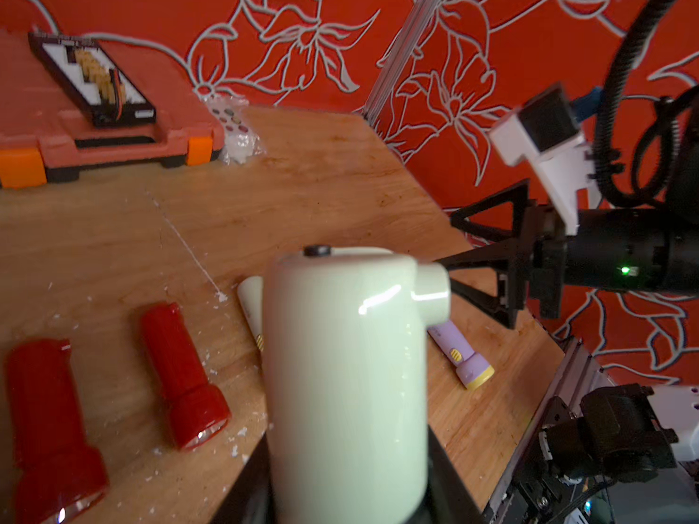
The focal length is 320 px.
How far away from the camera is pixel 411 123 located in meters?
0.848

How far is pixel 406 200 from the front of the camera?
701mm

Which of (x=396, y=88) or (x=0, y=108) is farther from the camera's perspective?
(x=396, y=88)

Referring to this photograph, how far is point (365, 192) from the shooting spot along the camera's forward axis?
25.29 inches

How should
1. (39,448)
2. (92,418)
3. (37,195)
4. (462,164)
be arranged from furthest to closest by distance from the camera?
(462,164) → (37,195) → (92,418) → (39,448)

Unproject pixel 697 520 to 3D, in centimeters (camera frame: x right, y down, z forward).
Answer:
(56.4, 39.3, 51.5)

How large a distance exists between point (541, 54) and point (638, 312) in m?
0.506

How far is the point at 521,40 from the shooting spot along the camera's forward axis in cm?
63.1

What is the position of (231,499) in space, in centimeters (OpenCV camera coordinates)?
(-2.5, 4.7, 6.8)

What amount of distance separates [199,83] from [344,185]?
31.1cm

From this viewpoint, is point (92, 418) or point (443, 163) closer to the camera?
point (92, 418)

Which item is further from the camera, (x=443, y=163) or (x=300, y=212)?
(x=443, y=163)

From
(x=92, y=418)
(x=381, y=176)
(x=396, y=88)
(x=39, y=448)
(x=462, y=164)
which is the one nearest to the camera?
(x=39, y=448)

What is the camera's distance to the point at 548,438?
447mm

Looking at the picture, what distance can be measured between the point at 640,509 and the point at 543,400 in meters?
0.184

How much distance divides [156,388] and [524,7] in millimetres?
839

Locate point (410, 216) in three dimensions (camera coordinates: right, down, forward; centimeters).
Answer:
(12.8, -9.1, 66.6)

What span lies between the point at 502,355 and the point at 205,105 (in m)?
0.601

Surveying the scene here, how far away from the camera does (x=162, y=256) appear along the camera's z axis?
36.2 centimetres

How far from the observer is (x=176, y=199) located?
1.365 feet

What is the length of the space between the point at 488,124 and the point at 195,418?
0.751m

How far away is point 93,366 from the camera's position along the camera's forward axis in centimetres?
27.6

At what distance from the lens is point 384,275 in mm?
64
